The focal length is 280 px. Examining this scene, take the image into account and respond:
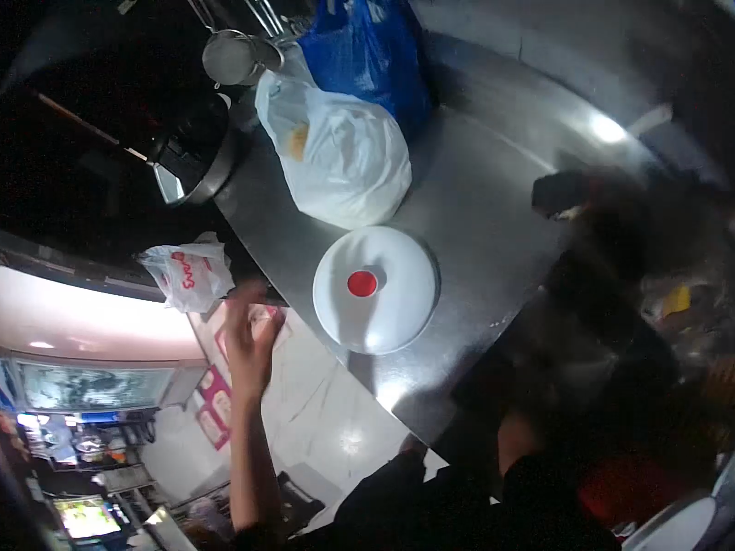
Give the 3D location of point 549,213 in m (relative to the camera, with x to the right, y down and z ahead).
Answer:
(0.384, -0.131, 0.501)

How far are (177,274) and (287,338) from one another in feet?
3.12

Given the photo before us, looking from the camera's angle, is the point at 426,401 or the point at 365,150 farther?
the point at 426,401

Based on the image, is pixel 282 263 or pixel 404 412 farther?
pixel 282 263

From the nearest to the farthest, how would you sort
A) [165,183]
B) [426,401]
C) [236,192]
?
[426,401] → [165,183] → [236,192]

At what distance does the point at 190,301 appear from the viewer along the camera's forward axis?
32.64 inches

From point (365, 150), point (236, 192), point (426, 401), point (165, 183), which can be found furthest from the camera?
point (236, 192)

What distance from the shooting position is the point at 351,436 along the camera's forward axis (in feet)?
4.50

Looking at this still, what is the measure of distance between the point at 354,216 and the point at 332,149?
0.21 m

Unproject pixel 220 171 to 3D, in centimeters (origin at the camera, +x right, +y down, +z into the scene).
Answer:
(-54.1, -37.0, 87.7)

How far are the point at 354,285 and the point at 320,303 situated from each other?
0.11 m

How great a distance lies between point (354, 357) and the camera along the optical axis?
0.58 metres

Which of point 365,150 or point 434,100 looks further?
point 434,100

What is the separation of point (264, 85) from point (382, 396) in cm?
68.5

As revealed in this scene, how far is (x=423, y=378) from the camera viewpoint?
53.1cm

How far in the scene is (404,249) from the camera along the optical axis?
574mm

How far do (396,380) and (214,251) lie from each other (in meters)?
0.79

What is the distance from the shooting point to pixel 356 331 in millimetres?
572

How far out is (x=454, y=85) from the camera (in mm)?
491

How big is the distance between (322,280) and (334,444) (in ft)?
4.12

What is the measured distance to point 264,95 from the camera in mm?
461

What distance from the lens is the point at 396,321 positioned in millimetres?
549

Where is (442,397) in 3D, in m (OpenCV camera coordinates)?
(0.145, 0.244, 0.514)
